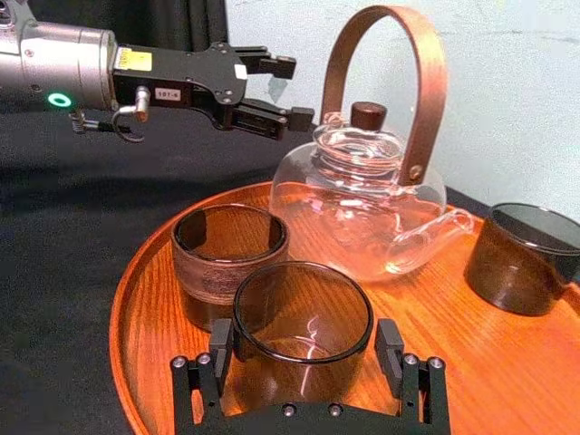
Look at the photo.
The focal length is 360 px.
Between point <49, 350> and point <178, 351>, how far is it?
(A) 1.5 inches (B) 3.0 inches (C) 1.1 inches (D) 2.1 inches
(B) 3.0 inches
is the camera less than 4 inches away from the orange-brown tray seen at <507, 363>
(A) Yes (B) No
(B) No
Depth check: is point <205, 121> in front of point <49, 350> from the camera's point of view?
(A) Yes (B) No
(B) No
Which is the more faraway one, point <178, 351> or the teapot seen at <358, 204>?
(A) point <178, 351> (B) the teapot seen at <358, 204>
(B) the teapot seen at <358, 204>
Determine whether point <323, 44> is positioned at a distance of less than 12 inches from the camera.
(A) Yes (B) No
(B) No
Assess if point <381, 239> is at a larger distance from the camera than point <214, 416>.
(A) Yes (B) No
(A) Yes
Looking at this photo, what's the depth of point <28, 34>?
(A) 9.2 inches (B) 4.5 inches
(A) 9.2 inches
